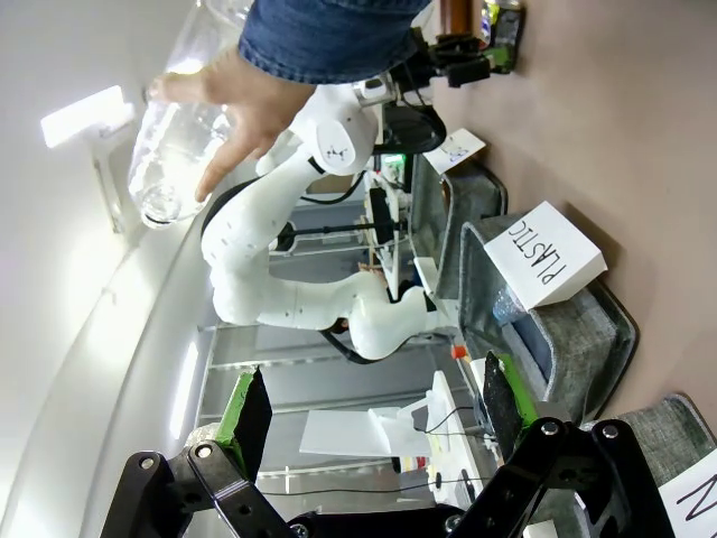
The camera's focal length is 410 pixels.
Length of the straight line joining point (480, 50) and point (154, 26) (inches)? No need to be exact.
157 inches
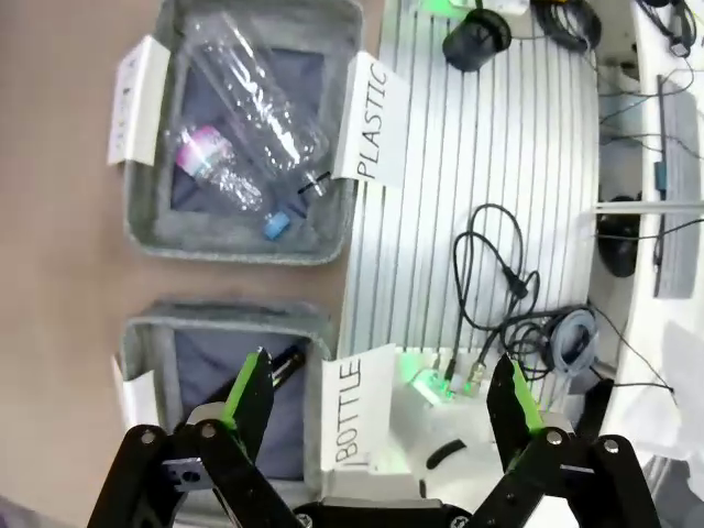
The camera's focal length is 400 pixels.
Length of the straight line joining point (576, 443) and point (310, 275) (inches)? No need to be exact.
16 inches
